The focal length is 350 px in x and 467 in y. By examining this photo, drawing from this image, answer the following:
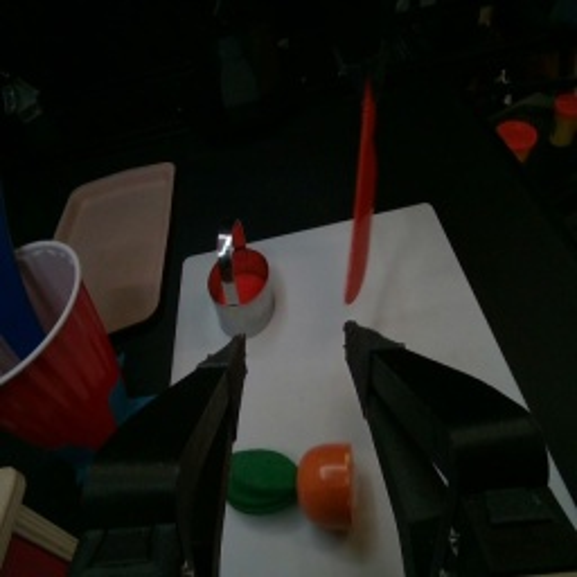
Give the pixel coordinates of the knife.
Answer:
[359,192]

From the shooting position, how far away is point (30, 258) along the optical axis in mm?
295

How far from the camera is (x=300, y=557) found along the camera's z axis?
0.820ft

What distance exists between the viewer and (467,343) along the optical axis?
319 mm

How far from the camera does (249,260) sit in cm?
36.9

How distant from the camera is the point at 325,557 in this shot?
0.814ft

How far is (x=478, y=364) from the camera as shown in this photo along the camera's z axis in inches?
12.12
